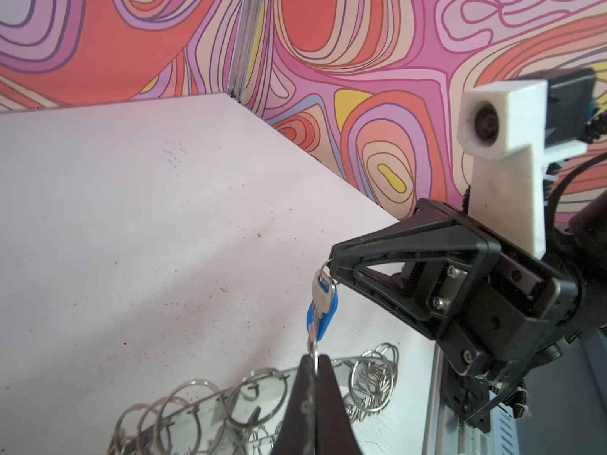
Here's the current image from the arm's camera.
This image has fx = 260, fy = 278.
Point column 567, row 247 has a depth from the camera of 6.7 in.
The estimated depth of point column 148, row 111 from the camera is 21.1 in.
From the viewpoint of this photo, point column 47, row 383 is 8.9 in away.
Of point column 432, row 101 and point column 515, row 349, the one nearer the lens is point column 515, row 349.
